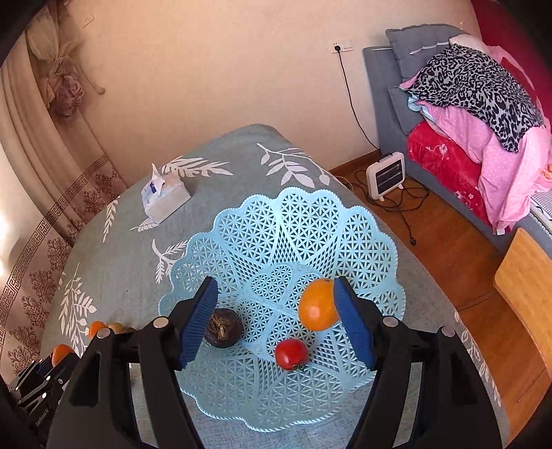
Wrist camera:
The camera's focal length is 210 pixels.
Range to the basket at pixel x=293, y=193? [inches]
about 8.5 inches

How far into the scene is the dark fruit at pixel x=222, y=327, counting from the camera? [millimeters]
about 172 millimeters

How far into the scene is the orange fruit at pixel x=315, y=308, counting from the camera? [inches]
about 5.9 inches

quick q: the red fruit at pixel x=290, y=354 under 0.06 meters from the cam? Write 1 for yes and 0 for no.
0

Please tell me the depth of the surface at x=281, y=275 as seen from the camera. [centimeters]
about 21.8 centimeters

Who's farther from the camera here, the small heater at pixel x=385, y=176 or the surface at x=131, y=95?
the small heater at pixel x=385, y=176

